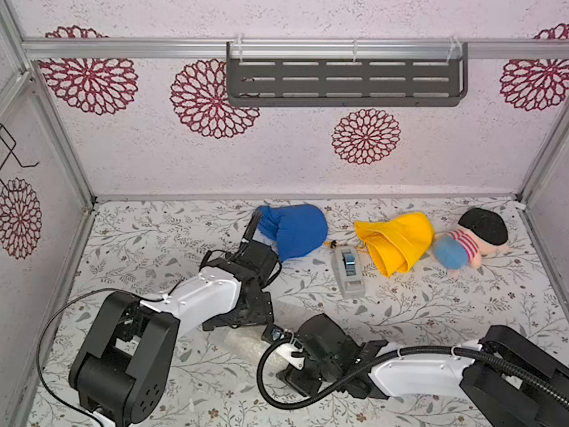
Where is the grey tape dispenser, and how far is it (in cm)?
(349, 258), 105.0 cm
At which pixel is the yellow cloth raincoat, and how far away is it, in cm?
(395, 243), 104.5 cm
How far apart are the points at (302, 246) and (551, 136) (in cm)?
66.0
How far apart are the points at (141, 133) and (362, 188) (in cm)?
59.3
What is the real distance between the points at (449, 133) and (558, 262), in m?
0.426
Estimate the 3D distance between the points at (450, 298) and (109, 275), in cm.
78.6
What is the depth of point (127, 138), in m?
1.133
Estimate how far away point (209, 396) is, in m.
0.901
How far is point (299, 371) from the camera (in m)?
0.821
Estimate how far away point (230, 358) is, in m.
0.951
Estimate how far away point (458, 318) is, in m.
1.014
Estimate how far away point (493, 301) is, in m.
1.036
